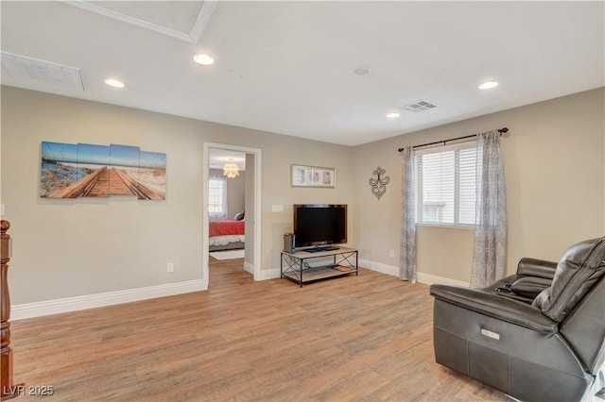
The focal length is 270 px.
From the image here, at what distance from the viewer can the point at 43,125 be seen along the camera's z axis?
312 cm

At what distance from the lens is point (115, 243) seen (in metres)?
3.49

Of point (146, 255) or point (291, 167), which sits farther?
point (291, 167)

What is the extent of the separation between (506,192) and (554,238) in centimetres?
73

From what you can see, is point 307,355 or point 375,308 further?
point 375,308

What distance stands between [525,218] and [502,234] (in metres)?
0.32

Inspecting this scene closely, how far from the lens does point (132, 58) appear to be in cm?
234

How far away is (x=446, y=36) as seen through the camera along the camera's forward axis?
2016 millimetres

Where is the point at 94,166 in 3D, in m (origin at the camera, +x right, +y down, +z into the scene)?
(-2.56, -0.42, 3.36)

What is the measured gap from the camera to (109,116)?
346cm

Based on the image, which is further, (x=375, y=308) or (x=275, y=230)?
(x=275, y=230)

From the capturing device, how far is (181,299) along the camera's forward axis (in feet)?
12.1

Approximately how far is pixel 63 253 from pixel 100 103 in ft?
6.13

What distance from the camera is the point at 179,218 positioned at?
3928 millimetres

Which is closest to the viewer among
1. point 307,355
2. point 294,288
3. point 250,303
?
point 307,355

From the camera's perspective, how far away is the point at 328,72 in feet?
8.44

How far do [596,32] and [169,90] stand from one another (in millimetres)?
3700

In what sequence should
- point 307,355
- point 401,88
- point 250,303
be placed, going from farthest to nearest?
point 250,303
point 401,88
point 307,355

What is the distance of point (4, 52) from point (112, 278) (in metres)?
2.52

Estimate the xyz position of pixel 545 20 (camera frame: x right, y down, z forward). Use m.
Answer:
(1.63, -1.21, 1.83)

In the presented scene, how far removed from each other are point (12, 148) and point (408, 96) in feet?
14.5

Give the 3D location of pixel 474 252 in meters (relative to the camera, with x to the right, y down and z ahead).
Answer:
(2.36, 0.71, 3.76)

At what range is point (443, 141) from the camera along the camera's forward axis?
427cm
